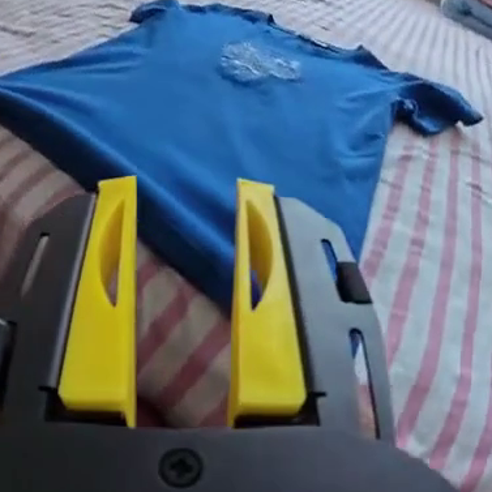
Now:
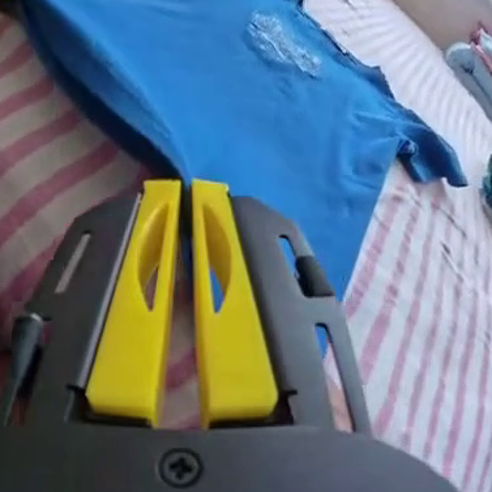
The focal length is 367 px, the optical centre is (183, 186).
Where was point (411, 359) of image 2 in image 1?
[455, 301]
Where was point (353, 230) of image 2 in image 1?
[359, 199]
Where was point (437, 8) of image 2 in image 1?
out of view
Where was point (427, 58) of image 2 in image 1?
[420, 17]
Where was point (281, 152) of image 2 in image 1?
[268, 155]
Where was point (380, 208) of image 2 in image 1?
[387, 171]
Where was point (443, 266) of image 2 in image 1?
[476, 205]
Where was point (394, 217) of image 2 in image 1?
[406, 175]
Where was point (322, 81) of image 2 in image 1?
[304, 80]
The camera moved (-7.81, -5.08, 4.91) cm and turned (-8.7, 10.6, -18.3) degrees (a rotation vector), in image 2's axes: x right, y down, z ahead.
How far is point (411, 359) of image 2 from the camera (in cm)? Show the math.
Match in image 1: (455, 301)
Lens distortion: too large to triangulate
Depth by eye ≈ 35.9 cm
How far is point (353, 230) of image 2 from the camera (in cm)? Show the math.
Match in image 1: (359, 199)
Lens distortion: too large to triangulate
Depth by eye ≈ 43.7 cm
